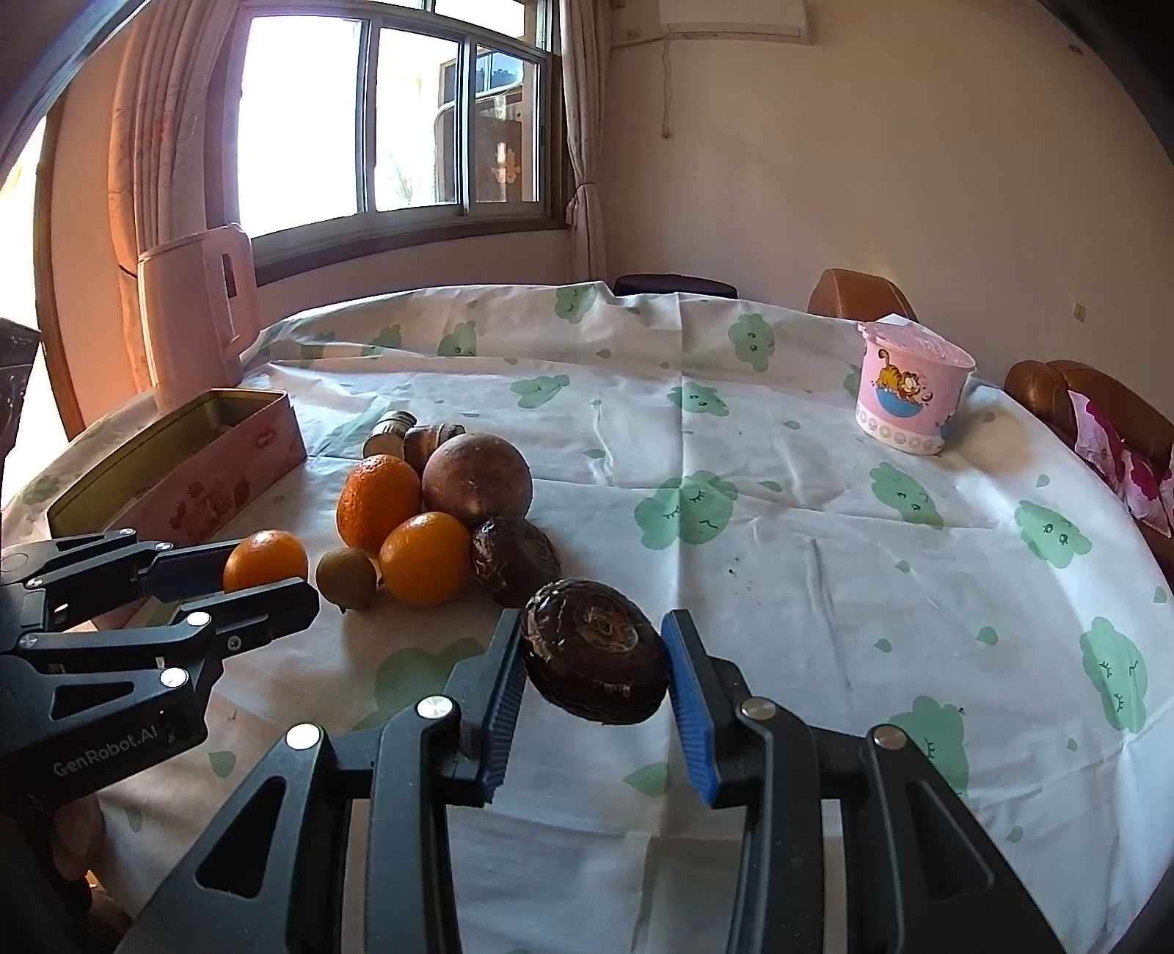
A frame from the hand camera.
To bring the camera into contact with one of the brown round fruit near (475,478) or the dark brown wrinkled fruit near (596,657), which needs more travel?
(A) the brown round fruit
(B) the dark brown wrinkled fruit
(A) the brown round fruit
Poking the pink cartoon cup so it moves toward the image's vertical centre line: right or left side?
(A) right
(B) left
(A) right
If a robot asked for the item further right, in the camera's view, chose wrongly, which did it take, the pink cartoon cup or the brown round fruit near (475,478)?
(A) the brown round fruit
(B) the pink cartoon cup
(A) the brown round fruit
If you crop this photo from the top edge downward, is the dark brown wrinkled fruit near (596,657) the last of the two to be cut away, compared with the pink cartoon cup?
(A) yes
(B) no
(A) yes
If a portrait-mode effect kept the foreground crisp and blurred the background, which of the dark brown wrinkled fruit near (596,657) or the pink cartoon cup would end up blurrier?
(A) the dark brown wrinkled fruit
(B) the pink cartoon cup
(B) the pink cartoon cup
